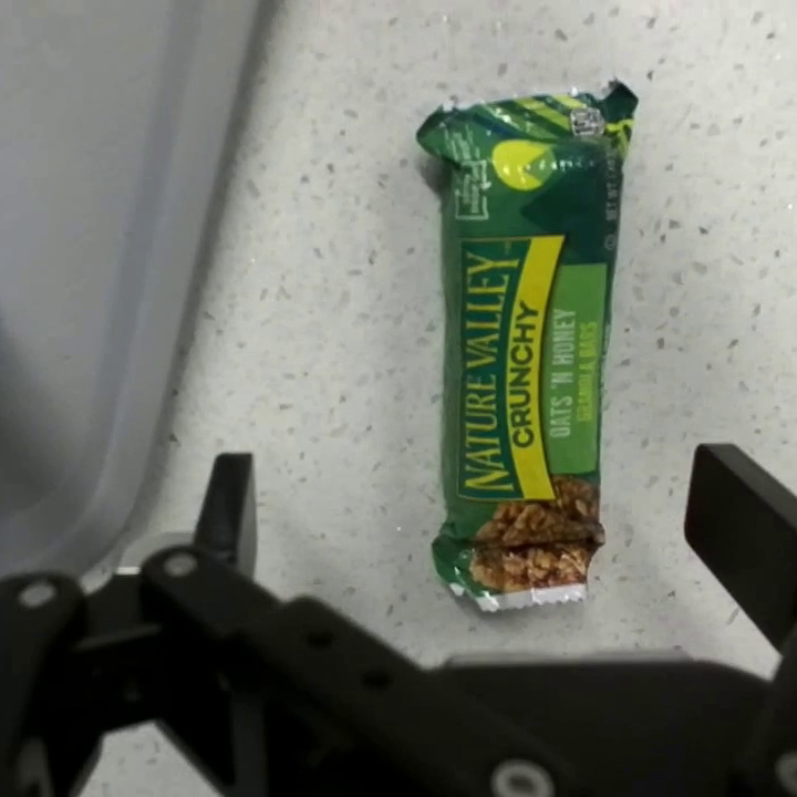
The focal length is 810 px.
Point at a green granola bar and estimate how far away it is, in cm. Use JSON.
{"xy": [531, 151], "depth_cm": 17.9}
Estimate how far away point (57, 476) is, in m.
0.225
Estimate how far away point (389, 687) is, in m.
0.082
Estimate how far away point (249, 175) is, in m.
0.205
